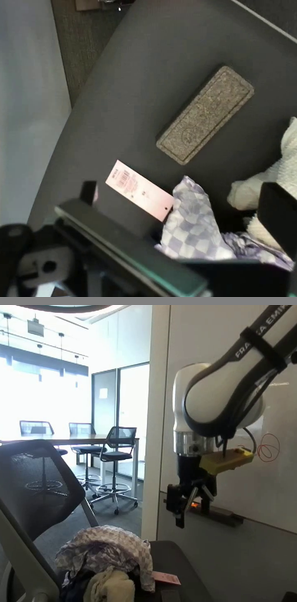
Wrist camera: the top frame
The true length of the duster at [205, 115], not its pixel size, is 13.4 cm.
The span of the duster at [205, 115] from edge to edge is 5.1 cm.
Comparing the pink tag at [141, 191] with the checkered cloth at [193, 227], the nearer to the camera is the checkered cloth.
